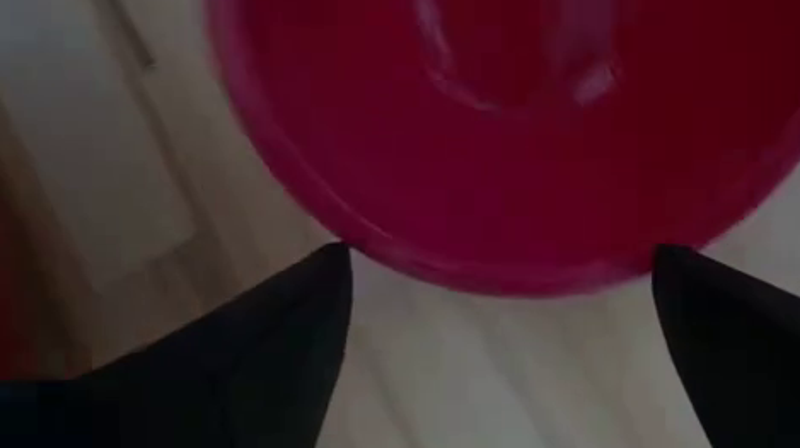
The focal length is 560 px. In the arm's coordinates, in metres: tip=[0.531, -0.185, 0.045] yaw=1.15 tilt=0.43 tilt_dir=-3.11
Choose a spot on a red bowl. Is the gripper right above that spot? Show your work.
Red bowl: at (539, 43)
Spot straight below the gripper: (504, 265)
Offset right in the image ≈ 0.006 m
Offset up in the image ≈ 0.051 m
Image right, in the arm's axes = (cos(yaw), sin(yaw)) = (cos(1.15), sin(1.15)) = (0.408, 0.913)
Image up, in the arm's axes = (-sin(yaw), cos(yaw)) = (-0.913, 0.408)
Move = offset right * image right + offset up * image up = 0.006 * (0.408, 0.913) + 0.051 * (-0.913, 0.408) = (-0.044, 0.026) m
New position = tip + move = (0.531, -0.185) + (-0.044, 0.026) = (0.487, -0.159) m
Length of the move = sqrt((-0.044)^2 + 0.026^2) = 0.051 m
Lined up (within 0.02 m)? 0.051 >= 0.02, so no
